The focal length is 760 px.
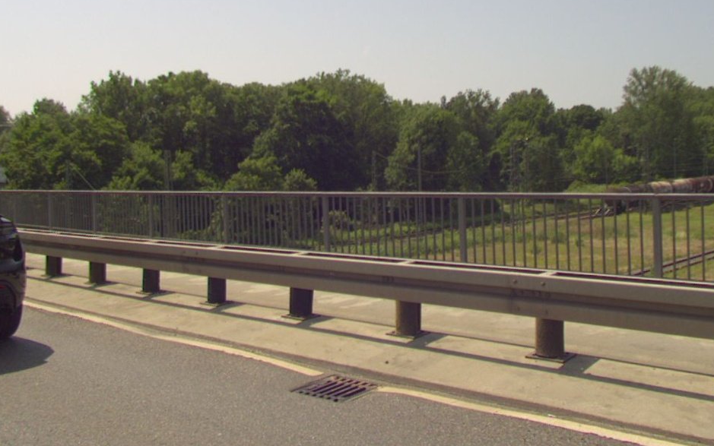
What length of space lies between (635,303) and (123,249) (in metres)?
45.9

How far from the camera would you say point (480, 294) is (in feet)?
182

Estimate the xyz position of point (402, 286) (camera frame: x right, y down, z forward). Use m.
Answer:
(3.51, 4.78, 60.71)

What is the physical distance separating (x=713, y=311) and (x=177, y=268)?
46.4 meters

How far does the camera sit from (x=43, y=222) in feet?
19.3

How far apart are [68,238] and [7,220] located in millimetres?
527

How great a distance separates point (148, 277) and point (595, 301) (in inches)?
1874

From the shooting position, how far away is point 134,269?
28.7 feet

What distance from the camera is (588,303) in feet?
170

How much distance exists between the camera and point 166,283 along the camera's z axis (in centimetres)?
1011

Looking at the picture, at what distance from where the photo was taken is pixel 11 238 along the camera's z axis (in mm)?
5589

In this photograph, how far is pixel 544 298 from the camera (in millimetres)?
54592

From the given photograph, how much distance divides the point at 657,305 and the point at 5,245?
49.2 m

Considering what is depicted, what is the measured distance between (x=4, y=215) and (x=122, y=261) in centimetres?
335

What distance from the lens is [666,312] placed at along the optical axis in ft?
153

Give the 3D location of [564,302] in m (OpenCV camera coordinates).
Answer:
(14.43, 5.34, 54.01)

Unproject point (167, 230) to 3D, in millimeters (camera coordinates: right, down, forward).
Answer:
(-3482, 128, 13796)

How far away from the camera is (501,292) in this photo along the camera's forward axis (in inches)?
2203
